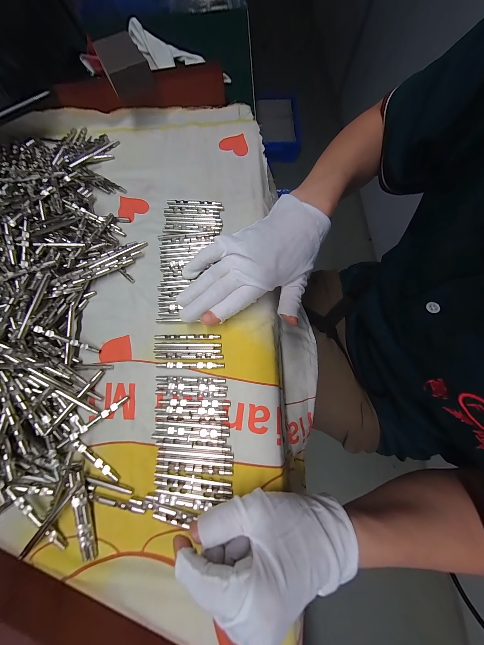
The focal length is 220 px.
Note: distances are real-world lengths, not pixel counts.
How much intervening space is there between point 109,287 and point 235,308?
151mm

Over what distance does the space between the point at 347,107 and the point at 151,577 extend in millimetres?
1949

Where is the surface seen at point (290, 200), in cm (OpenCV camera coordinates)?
(4.8, -12.2, 21.8)

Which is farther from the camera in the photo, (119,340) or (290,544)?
(119,340)

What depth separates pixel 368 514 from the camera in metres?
0.183

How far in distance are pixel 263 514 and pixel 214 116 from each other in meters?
0.475

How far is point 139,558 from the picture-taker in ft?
0.579

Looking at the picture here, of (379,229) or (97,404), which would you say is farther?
(379,229)

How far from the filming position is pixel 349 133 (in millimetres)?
269

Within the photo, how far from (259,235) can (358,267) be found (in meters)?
0.270

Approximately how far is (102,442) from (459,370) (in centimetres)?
31.2

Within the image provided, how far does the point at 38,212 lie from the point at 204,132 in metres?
0.237

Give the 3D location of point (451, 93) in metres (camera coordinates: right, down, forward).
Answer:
(0.183, -0.202, 0.195)

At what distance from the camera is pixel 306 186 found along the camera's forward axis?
8.92 inches

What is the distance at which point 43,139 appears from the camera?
0.304m

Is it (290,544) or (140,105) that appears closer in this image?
(290,544)

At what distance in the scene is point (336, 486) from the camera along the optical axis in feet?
1.449

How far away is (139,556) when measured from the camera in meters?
0.177

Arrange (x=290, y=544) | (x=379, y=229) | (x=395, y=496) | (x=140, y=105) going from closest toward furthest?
(x=290, y=544) < (x=395, y=496) < (x=140, y=105) < (x=379, y=229)

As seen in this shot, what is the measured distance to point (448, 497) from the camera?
0.683 feet

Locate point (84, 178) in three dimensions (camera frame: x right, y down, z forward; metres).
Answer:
(-0.197, -0.180, 0.270)

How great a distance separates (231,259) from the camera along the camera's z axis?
0.215 m

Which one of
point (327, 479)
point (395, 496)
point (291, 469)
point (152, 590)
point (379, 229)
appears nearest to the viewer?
point (152, 590)
